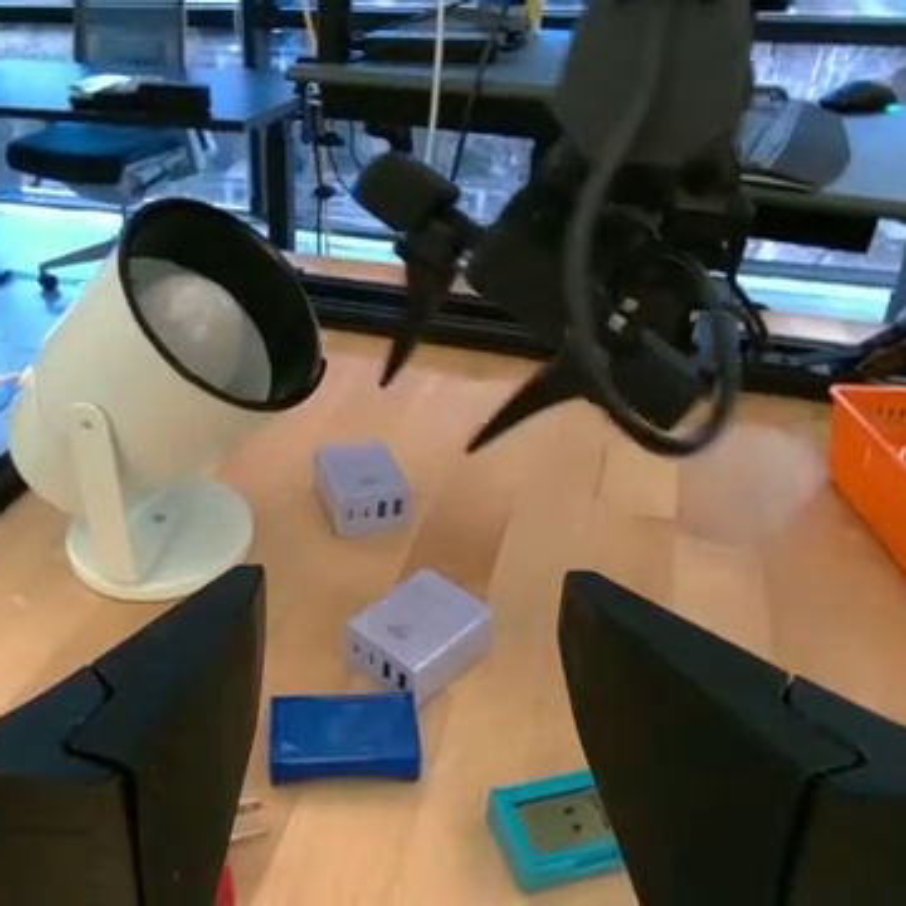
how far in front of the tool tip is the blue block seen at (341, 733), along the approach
0.181 m
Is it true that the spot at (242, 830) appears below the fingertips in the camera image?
yes
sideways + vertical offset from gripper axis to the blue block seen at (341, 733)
left: 0.008 m, down: 0.165 m
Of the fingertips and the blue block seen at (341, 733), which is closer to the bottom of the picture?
the blue block seen at (341, 733)
